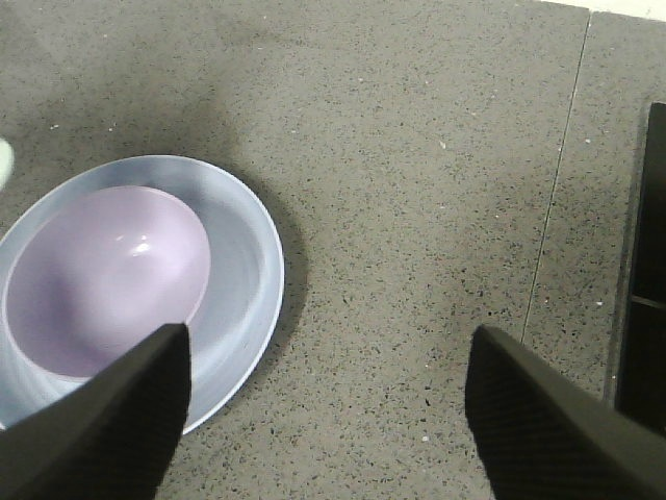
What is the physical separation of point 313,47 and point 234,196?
0.195 meters

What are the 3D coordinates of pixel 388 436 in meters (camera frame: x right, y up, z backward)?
(0.033, -0.123, -0.315)

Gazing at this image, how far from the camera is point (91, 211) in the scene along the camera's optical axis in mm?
375

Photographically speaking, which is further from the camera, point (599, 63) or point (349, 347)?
point (599, 63)

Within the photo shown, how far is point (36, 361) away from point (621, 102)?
0.466m

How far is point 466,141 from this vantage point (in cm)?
42.1

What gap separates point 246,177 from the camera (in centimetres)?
42.4

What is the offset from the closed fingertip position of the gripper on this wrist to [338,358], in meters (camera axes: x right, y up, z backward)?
(0.003, -0.053, -0.221)

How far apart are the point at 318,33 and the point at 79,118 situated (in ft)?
0.787

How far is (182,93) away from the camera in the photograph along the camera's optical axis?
0.484m

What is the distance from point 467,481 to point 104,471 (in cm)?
27.0

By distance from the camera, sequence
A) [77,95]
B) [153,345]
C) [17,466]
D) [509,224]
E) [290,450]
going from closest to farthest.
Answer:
[17,466], [153,345], [290,450], [509,224], [77,95]

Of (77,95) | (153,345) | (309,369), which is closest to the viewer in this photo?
(153,345)

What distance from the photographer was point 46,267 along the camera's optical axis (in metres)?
0.358

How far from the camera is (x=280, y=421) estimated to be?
0.326 meters

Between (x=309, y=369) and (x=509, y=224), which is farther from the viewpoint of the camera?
(x=509, y=224)

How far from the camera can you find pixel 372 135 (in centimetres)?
43.3

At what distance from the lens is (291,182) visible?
1.372ft

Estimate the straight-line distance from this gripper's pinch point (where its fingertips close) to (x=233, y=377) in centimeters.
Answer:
22.6

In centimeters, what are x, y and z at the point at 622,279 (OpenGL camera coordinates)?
(19.4, -3.1, -35.0)

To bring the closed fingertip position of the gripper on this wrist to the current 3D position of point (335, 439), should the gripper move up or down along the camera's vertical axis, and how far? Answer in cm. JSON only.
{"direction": "down", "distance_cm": 9.6}

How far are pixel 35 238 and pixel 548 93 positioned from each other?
41.1cm

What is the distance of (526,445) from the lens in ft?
0.301

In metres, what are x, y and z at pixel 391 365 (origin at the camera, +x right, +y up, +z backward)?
(0.038, -0.085, -0.336)

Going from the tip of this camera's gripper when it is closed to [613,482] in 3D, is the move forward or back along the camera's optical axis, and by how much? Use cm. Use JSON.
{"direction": "back", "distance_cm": 5.5}

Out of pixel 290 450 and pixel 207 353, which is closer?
pixel 290 450

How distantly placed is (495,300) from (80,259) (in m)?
0.297
